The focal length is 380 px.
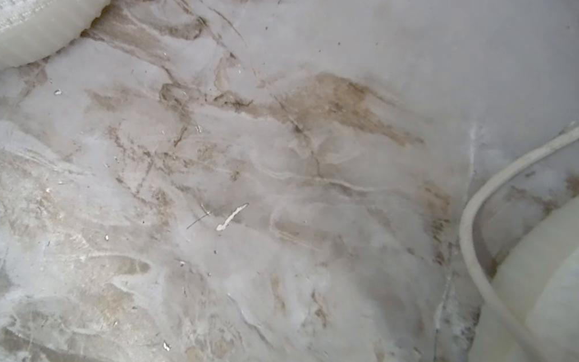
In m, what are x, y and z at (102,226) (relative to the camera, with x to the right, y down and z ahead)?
(-0.096, 0.022, 0.186)

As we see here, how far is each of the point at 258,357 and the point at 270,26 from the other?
14.9 cm

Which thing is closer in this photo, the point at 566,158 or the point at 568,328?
the point at 568,328

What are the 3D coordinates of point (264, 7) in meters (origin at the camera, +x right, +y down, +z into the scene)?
(-0.014, -0.080, 0.188)

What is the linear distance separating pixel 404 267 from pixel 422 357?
3.8 cm

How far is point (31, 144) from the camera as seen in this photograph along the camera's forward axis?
0.19 meters

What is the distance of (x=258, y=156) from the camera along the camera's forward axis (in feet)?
0.61

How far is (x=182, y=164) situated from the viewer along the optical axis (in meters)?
0.19

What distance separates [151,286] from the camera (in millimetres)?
184

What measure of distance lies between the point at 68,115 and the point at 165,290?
9.9cm

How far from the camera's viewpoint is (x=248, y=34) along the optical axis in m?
0.19

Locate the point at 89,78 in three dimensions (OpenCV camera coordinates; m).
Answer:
(-0.105, -0.050, 0.188)

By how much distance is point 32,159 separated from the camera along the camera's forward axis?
7.36 inches

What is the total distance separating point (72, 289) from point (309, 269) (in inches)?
4.73

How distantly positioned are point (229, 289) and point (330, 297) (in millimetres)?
48

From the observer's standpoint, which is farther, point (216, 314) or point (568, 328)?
point (216, 314)

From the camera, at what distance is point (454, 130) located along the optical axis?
0.18 metres

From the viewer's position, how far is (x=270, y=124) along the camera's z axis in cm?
18.6

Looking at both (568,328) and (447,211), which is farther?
(447,211)

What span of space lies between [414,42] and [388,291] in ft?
0.35

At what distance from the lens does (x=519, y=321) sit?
157 mm
